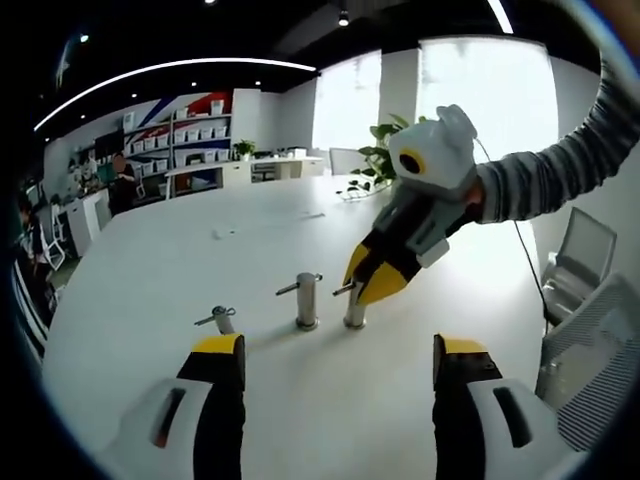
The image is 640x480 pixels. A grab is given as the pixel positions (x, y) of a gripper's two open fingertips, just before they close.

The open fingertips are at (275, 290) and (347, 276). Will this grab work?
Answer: No

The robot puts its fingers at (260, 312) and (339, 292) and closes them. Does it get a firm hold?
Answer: Yes

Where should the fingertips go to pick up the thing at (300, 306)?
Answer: [[281, 321], [324, 285]]

